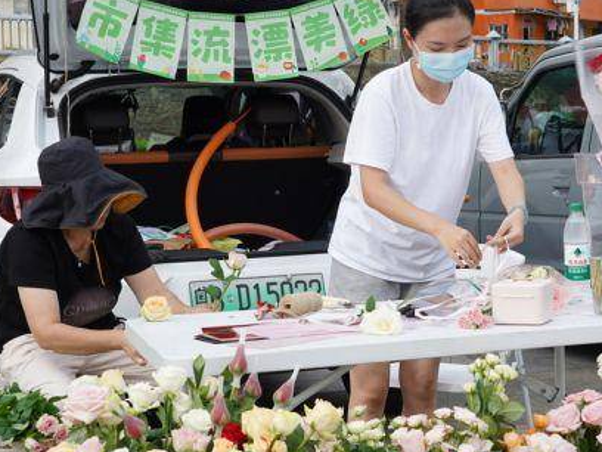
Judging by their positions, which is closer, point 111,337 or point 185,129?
point 111,337

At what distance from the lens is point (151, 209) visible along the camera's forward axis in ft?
20.8

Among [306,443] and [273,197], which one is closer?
[306,443]

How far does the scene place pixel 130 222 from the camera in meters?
4.23

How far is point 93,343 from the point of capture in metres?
3.77

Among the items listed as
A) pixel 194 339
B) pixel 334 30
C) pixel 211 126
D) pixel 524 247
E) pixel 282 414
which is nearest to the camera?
pixel 282 414

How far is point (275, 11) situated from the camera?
5364 millimetres

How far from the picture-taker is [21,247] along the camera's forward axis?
388 centimetres

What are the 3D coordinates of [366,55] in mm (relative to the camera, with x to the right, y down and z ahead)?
(286, -738, 5500)

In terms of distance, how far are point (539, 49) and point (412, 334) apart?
85.9 ft

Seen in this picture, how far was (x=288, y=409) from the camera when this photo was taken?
2.70m

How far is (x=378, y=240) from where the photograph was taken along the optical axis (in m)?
3.89

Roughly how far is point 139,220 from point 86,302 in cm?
235

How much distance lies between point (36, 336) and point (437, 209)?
1.27 metres

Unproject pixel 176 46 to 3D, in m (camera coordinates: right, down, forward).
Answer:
(-0.50, -0.72, 5.15)

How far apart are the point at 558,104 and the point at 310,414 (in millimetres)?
5105

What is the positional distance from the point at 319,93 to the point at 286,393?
3.48 m

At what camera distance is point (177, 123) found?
6668mm

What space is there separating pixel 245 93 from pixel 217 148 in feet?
1.18

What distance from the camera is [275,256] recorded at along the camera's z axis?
5.30 meters

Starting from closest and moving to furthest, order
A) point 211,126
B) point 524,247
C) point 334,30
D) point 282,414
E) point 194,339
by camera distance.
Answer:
point 282,414 < point 194,339 < point 334,30 < point 211,126 < point 524,247

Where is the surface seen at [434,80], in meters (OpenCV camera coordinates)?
(0.40, -0.43, 3.74)
